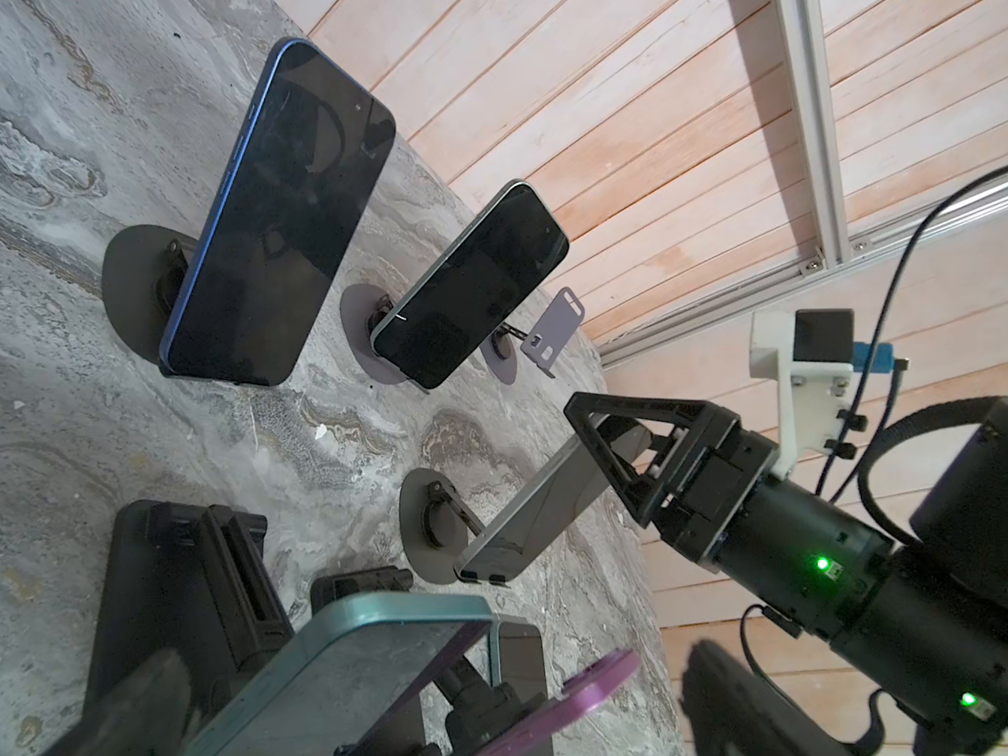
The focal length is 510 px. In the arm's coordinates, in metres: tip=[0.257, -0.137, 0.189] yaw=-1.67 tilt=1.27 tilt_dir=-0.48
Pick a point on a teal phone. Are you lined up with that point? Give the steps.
Teal phone: at (353, 670)
Spot straight below the gripper: (263, 690)
Gap right in the image ≈ 0.023 m
Gap up in the image ≈ 0.006 m
Image right, in the arm's axes = (cos(yaw), sin(yaw)) = (cos(-1.67), sin(-1.67)) = (-0.099, -0.995)
Image up, in the arm's axes = (-sin(yaw), cos(yaw)) = (0.995, -0.099)
Move = gap right × image right + gap up × image up = 0.023 × (-0.099, -0.995) + 0.006 × (0.995, -0.099) = (0.004, -0.023) m
New position = tip + move = (0.257, -0.137) + (0.004, -0.023) = (0.261, -0.160) m
Length of the move = √(0.004² + (-0.023)²) = 0.023 m
Lined up (within 0.02 m)? 0.023 ≥ 0.02, so no
